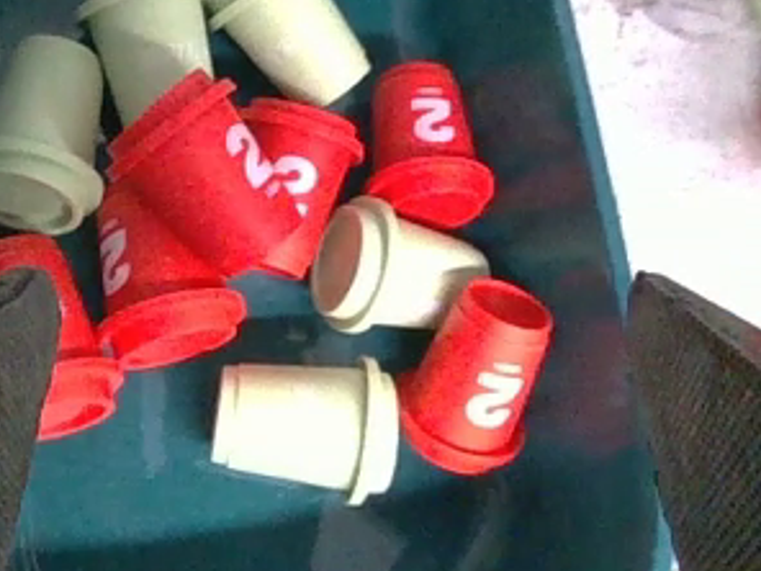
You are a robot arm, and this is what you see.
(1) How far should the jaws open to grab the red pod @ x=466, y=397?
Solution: 27mm.
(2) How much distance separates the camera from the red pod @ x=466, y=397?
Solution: 250mm.
